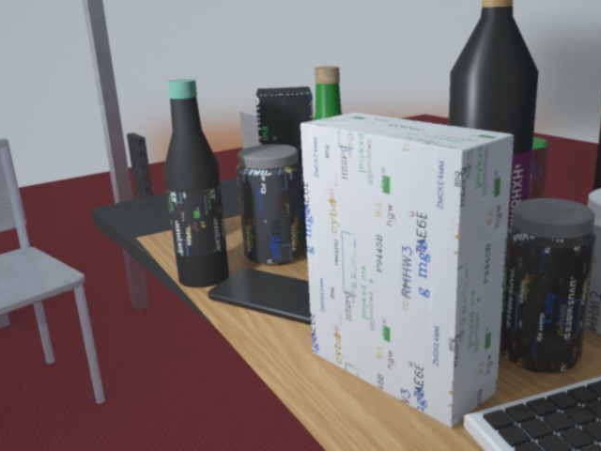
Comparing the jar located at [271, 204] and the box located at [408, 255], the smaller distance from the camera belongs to the box.
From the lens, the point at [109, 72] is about two thousand three hundred ninety-two millimetres away.
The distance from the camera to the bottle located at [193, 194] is six hundred seventy-eight millimetres.
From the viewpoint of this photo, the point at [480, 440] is four hundred thirty-six millimetres away.
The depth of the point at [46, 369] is two thousand three hundred twenty-two millimetres.
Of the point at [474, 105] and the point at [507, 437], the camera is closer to the point at [507, 437].
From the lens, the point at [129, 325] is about two thousand six hundred four millimetres away.
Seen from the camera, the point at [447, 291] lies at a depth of four hundred twenty-six millimetres.
